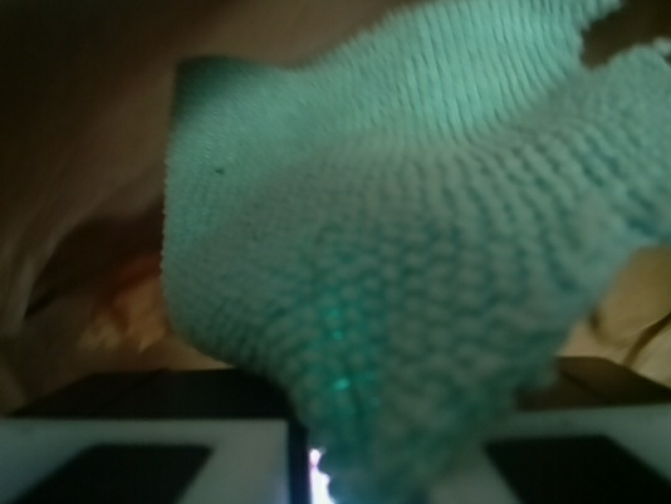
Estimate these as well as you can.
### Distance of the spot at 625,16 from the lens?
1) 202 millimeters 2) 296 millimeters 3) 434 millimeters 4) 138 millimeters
4) 138 millimeters

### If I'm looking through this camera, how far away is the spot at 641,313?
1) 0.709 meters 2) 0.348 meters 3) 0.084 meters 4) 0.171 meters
4) 0.171 meters

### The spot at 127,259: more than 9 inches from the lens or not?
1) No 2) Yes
1) No

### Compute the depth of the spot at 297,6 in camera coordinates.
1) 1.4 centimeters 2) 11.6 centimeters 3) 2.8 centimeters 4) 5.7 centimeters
2) 11.6 centimeters

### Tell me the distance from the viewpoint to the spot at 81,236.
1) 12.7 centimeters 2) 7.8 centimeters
1) 12.7 centimeters

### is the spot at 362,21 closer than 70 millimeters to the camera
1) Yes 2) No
2) No

